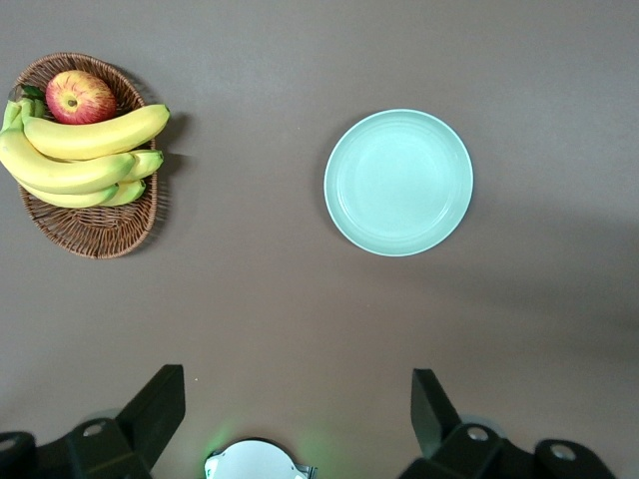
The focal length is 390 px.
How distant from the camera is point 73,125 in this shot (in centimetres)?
48.3

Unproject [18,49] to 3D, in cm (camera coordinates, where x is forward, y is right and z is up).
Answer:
(52.6, -41.5, 26.6)

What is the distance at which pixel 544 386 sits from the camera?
2.036ft

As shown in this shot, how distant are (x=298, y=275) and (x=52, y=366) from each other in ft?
1.54

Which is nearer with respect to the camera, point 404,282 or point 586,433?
point 404,282

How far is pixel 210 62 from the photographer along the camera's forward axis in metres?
0.52

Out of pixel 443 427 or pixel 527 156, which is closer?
pixel 443 427

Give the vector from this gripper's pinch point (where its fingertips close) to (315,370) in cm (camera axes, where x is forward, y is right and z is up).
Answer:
(47.4, -0.2, -14.7)

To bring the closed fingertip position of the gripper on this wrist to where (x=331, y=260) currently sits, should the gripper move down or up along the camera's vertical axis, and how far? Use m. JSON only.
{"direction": "up", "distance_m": 0.036}

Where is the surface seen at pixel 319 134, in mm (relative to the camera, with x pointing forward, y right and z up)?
(534, -5, 151)

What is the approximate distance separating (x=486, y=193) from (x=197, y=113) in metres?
0.42

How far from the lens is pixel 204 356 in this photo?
0.64m

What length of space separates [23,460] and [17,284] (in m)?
0.68

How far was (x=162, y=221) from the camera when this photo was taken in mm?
581

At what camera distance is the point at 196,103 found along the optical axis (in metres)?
0.53

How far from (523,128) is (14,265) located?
79.6cm

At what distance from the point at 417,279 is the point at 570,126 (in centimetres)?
29.2

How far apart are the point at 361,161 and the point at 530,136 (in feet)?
0.75

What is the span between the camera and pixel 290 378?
645mm

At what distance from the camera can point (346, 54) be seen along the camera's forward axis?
1.654 ft

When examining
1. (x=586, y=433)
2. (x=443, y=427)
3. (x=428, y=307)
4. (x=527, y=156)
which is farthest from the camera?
(x=586, y=433)

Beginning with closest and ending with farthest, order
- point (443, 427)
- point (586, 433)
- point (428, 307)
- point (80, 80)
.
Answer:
point (443, 427), point (80, 80), point (428, 307), point (586, 433)

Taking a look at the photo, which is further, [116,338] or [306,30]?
[116,338]

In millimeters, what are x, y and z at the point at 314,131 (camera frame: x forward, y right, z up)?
(533, -12, 155)

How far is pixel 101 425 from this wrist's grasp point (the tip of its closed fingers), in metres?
0.08

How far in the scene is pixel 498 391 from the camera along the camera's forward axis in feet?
2.06

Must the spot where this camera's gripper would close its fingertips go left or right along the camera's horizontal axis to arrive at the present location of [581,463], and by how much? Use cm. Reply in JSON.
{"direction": "right", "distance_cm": 7.2}
